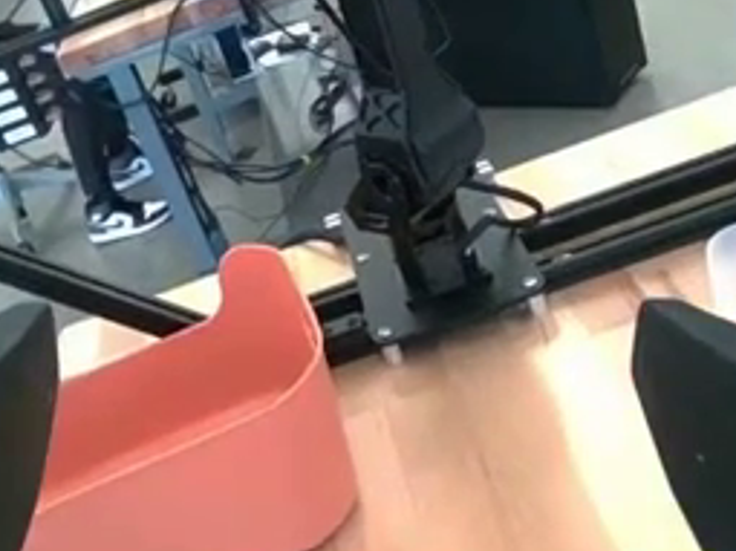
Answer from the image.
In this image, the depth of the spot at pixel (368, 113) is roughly 0.61 meters.
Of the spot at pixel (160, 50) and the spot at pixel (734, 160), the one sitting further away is the spot at pixel (160, 50).
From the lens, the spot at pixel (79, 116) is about 2.18 meters away.
